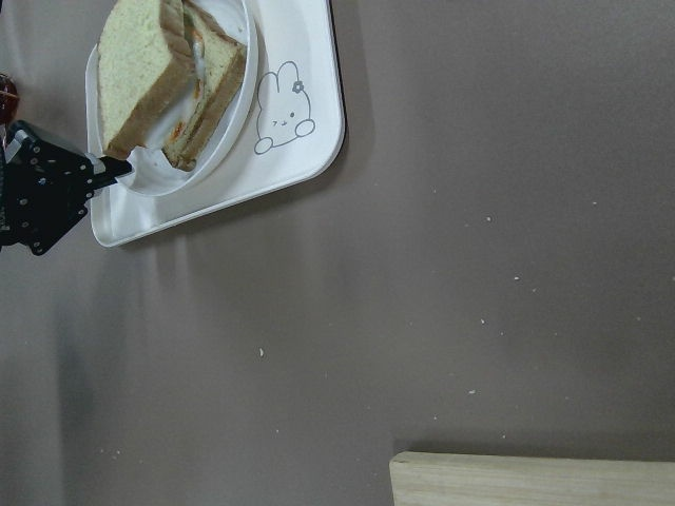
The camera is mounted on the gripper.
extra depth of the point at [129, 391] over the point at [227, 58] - 8 centimeters
